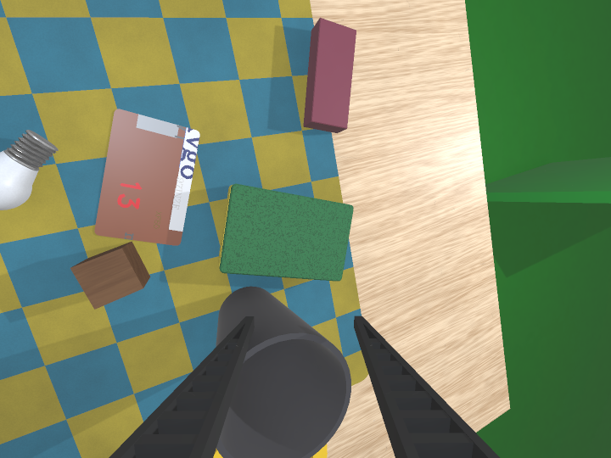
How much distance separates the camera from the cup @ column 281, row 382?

18.8 cm

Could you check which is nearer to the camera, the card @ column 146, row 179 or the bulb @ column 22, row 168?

The bulb

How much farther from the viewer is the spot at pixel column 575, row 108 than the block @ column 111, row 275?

153.6 cm

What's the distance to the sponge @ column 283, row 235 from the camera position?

21.4 cm

